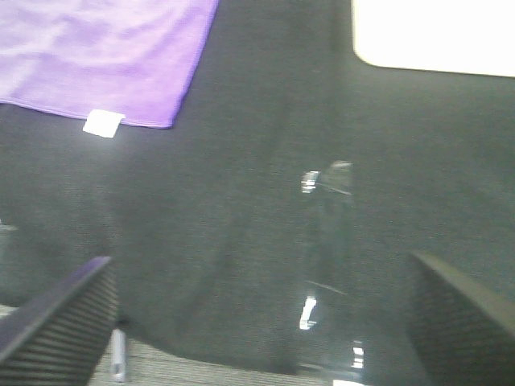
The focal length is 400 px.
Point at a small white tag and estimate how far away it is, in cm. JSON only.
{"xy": [103, 122], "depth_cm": 41.9}
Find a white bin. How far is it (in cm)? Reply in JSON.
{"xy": [434, 31], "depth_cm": 50.9}
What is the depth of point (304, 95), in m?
0.448
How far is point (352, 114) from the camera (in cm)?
43.3
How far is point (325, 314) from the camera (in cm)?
32.0
